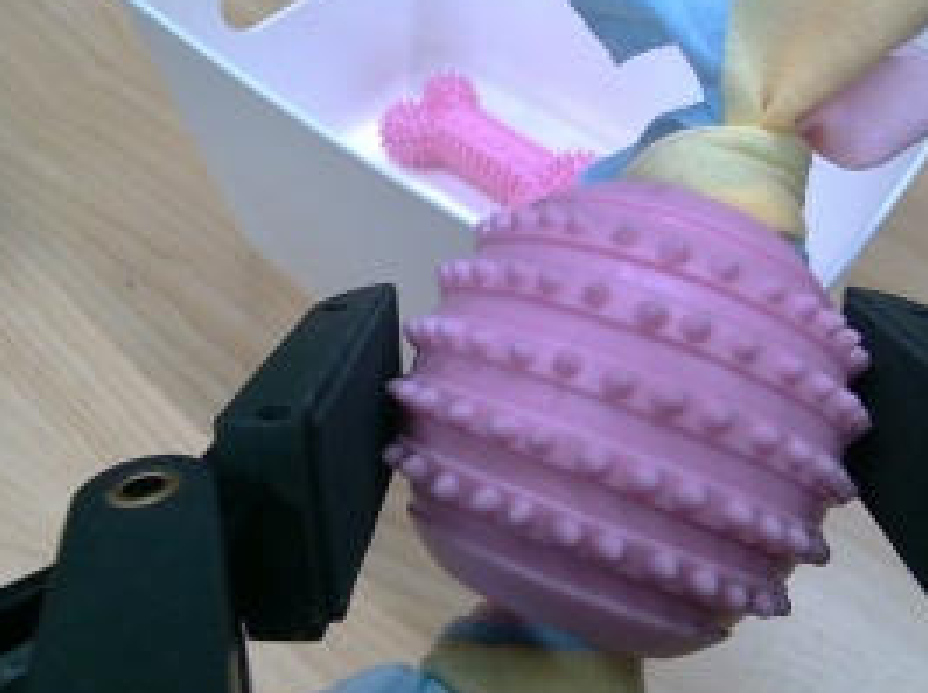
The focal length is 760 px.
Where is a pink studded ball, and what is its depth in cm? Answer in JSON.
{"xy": [635, 414], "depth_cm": 7.3}
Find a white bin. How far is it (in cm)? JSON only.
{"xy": [449, 5], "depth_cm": 38.7}
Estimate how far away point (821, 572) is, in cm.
28.9
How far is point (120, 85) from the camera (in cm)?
41.9
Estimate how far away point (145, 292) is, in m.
0.348
